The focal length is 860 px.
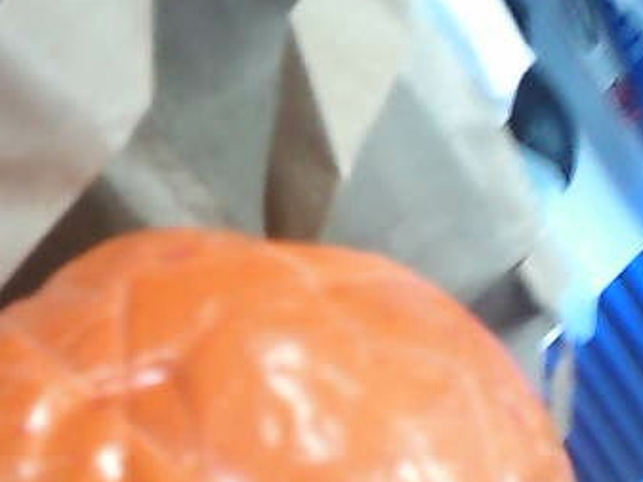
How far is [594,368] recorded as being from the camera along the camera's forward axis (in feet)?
3.668

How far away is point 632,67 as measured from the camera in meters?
0.640

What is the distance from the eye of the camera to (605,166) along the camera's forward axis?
0.667 meters

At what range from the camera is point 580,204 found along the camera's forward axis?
0.643 m

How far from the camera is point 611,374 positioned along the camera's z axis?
3.624ft

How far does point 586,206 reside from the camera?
645 mm

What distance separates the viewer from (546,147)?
0.594m
